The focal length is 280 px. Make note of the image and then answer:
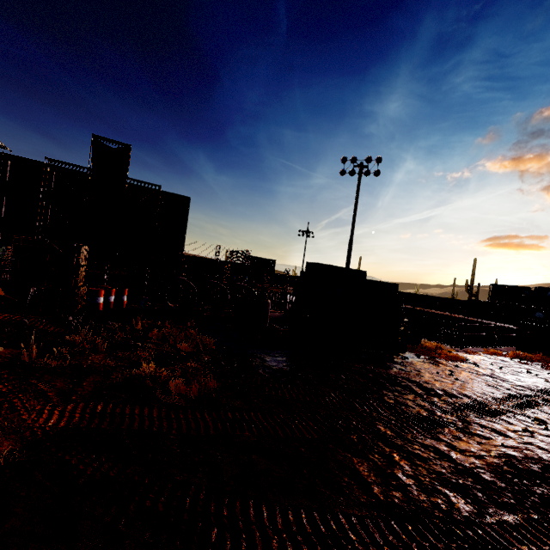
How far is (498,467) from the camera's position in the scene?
4215 mm

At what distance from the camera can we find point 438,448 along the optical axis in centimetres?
471

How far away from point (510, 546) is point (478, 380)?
7.38 m

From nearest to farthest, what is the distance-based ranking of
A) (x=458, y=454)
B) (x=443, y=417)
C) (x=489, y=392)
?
(x=458, y=454) → (x=443, y=417) → (x=489, y=392)

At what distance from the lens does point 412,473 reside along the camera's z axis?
13.1ft

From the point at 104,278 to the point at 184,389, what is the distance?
101 ft

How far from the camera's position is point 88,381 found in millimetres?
5477

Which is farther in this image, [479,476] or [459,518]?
[479,476]

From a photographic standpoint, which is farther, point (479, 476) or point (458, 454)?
point (458, 454)

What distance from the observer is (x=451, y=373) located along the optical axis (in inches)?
357

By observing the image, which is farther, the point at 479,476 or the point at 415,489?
the point at 479,476

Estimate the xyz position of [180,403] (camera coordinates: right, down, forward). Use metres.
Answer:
(-1.75, 2.37, 5.08)

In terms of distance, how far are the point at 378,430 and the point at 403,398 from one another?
6.63ft

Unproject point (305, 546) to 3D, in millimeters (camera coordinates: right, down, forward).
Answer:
(296, 2635, 2664)

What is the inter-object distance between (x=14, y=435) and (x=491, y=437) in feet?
25.7

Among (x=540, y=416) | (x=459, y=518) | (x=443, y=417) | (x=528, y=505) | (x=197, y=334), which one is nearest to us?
(x=459, y=518)

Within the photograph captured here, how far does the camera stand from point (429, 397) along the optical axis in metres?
6.88

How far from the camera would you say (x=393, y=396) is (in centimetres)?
661

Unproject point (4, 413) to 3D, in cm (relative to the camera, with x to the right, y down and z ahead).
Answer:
(-401, 206, 408)

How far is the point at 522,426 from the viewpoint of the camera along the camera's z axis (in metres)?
5.84

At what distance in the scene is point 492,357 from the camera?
1302 centimetres

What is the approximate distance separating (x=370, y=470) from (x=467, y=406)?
4153mm

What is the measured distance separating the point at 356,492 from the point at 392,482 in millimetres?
638
